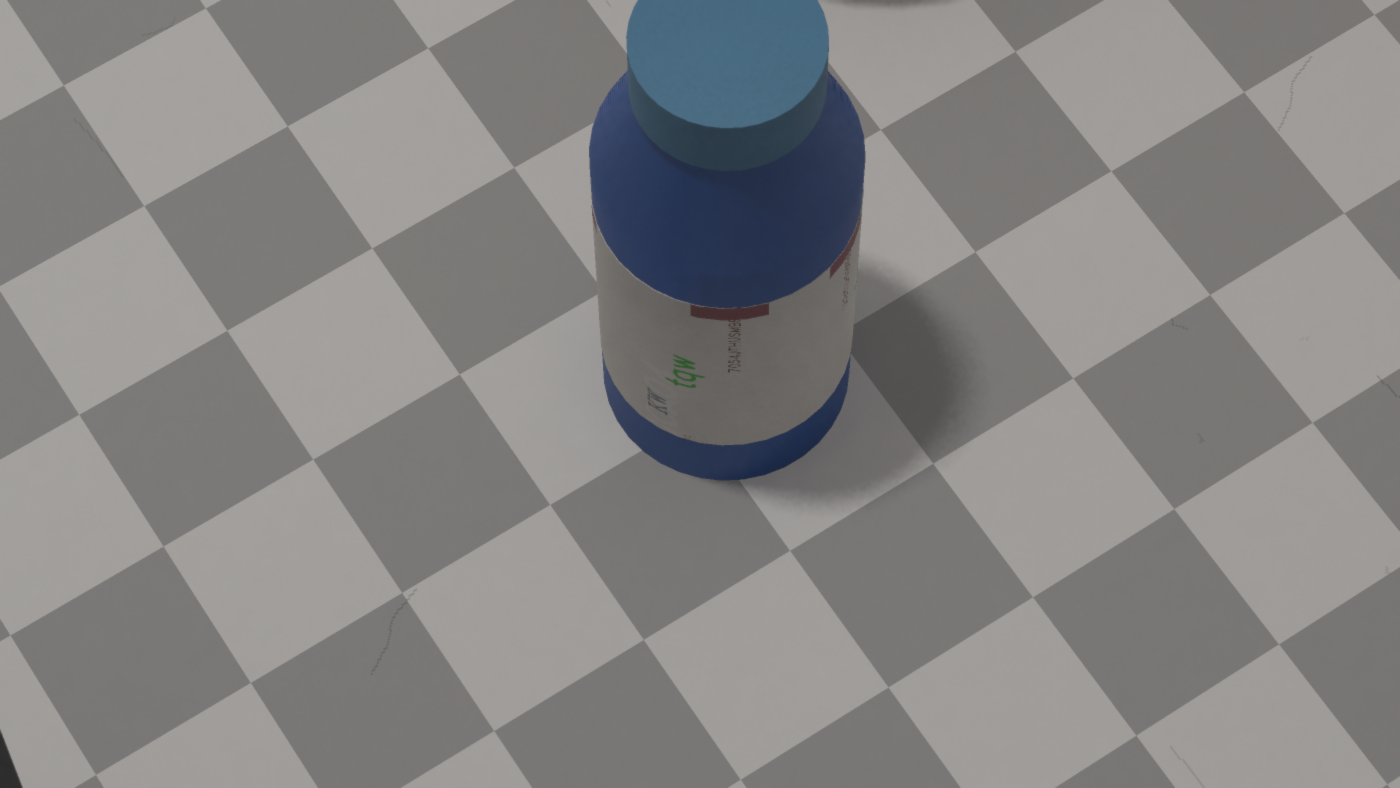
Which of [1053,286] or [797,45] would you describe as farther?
[1053,286]

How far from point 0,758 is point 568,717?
173 mm

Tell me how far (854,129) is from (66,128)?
0.169 m

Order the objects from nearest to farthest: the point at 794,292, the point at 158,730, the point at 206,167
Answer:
the point at 794,292 < the point at 158,730 < the point at 206,167

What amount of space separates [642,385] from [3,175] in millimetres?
132

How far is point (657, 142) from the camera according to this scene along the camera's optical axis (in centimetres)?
54.1

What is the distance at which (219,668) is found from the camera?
61.2cm

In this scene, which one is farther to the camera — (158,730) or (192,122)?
(192,122)

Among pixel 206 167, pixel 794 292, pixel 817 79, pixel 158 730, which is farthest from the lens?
pixel 206 167

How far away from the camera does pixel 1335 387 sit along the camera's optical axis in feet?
2.078

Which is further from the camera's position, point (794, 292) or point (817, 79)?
point (794, 292)

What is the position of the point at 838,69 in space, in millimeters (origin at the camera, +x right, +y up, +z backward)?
(25, 59, -661)

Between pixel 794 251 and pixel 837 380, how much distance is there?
0.063 m

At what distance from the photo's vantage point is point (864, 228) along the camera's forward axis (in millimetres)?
647

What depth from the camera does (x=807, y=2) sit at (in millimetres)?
537

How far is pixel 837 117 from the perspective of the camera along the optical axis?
1.817ft

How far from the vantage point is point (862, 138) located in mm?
565

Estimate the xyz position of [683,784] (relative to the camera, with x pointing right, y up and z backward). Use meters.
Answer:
(-0.003, -0.065, -0.603)

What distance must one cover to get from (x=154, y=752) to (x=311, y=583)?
0.129ft

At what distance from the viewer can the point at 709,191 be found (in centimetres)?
54.5

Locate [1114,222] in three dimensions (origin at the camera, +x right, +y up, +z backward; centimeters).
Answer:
(7.4, 3.1, -64.8)

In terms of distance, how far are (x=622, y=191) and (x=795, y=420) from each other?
0.073m

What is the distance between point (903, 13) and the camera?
666 mm
